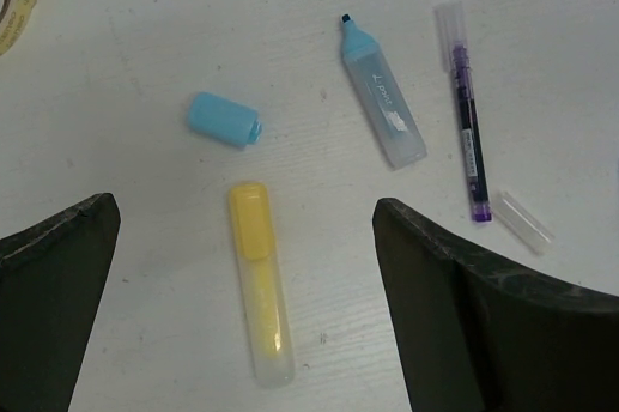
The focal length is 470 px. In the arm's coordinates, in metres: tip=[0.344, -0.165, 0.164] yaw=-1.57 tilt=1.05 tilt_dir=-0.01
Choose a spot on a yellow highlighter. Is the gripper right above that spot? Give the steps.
Yellow highlighter: pixel (249, 200)
Spot straight below the gripper: (246, 219)
Error right in the picture ~ 0.002 m
Error up in the picture ~ 0.012 m
Picture right, in the arm's axes = (cos(yaw), sin(yaw)) = (cos(-1.57), sin(-1.57)) = (0.001, -1.000)
Picture up, in the arm's axes = (-sin(yaw), cos(yaw)) = (1.000, 0.001)
Move = error right * picture right + error up * picture up = 0.002 * (0.001, -1.000) + 0.012 * (1.000, 0.001) = (0.012, -0.002) m
Goal = tip + move = (0.344, -0.165) + (0.012, -0.002) = (0.356, -0.167) m
Distance to move = sqrt(0.012**2 + (-0.002)**2) = 0.012 m
Lined up (within 0.02 m)? 0.012 < 0.02, so yes
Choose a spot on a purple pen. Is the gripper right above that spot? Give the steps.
Purple pen: pixel (449, 12)
Spot straight below the gripper: (246, 219)
Error right in the picture ~ 0.132 m
Error up in the picture ~ 0.136 m
Picture right, in the arm's axes = (cos(yaw), sin(yaw)) = (cos(-1.57), sin(-1.57)) = (0.001, -1.000)
Picture up, in the arm's axes = (-sin(yaw), cos(yaw)) = (1.000, 0.001)
Move = error right * picture right + error up * picture up = 0.132 * (0.001, -1.000) + 0.136 * (1.000, 0.001) = (0.136, -0.132) m
Goal = tip + move = (0.344, -0.165) + (0.136, -0.132) = (0.480, -0.297) m
Distance to move = sqrt(0.136**2 + (-0.132)**2) = 0.190 m
Lined up (within 0.02 m)? 0.190 >= 0.02, so no
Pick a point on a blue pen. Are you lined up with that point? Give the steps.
Blue pen: pixel (380, 95)
Spot straight below the gripper: (246, 219)
Error right in the picture ~ 0.081 m
Error up in the picture ~ 0.076 m
Picture right, in the arm's axes = (cos(yaw), sin(yaw)) = (cos(-1.57), sin(-1.57)) = (0.001, -1.000)
Picture up, in the arm's axes = (-sin(yaw), cos(yaw)) = (1.000, 0.001)
Move = error right * picture right + error up * picture up = 0.081 * (0.001, -1.000) + 0.076 * (1.000, 0.001) = (0.076, -0.081) m
Goal = tip + move = (0.344, -0.165) + (0.076, -0.081) = (0.420, -0.246) m
Distance to move = sqrt(0.076**2 + (-0.081)**2) = 0.111 m
Lined up (within 0.02 m)? 0.111 >= 0.02, so no
